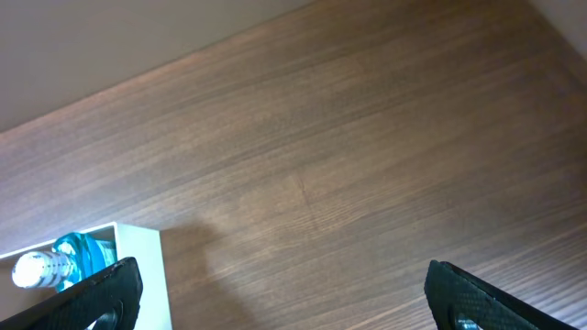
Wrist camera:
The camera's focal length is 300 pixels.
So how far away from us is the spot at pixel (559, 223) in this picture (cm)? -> around 39.3 cm
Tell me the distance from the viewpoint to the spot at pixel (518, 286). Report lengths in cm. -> around 37.4 cm
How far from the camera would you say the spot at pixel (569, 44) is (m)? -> around 0.477 m
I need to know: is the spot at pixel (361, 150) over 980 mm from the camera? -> no
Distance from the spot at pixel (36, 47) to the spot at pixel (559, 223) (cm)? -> around 76.4 cm
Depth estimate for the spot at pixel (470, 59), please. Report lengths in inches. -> around 19.1 in
